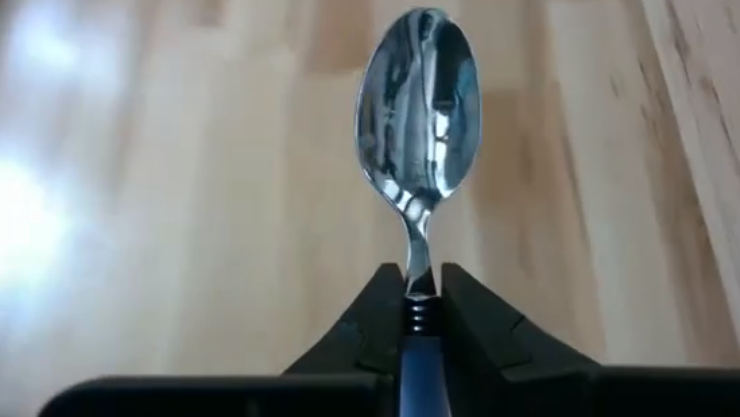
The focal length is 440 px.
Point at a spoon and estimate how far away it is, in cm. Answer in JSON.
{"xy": [418, 100], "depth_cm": 10.6}
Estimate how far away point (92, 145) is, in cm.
23.6
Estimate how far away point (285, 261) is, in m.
0.193
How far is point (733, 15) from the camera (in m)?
0.196
